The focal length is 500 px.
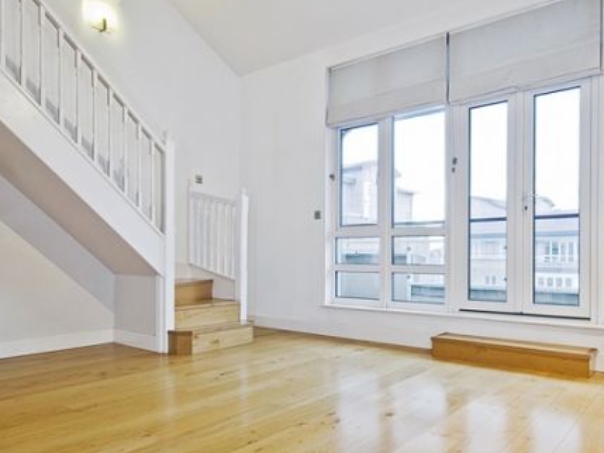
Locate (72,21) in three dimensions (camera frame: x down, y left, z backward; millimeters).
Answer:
(-1934, 2130, -4967)

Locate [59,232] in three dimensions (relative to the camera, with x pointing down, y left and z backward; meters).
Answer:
(0.05, 2.08, -4.67)

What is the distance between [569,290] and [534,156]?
109 cm

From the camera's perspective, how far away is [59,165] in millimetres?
3818

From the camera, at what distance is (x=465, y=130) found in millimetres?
4249

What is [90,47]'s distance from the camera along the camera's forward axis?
505 cm

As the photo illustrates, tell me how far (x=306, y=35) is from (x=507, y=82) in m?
2.25

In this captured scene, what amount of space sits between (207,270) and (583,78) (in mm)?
3825

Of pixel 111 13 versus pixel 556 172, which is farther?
pixel 111 13

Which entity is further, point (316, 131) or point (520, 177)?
point (316, 131)

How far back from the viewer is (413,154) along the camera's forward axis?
4698mm

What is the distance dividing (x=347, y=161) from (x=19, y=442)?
12.1 ft

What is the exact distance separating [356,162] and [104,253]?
251 cm

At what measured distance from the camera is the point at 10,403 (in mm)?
3092

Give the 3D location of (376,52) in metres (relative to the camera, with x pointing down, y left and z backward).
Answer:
(-1.70, -0.74, -4.81)

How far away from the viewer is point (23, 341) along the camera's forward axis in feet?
14.7

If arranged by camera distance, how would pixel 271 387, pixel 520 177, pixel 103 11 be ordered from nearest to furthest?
pixel 271 387 → pixel 520 177 → pixel 103 11

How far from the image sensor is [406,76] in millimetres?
4637

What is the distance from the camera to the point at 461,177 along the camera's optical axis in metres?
4.27

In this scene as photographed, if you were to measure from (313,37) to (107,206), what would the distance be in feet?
8.76

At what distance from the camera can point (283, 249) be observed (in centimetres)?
562

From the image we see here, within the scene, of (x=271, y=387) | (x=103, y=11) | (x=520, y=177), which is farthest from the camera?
(x=103, y=11)

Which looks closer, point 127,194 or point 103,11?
point 127,194
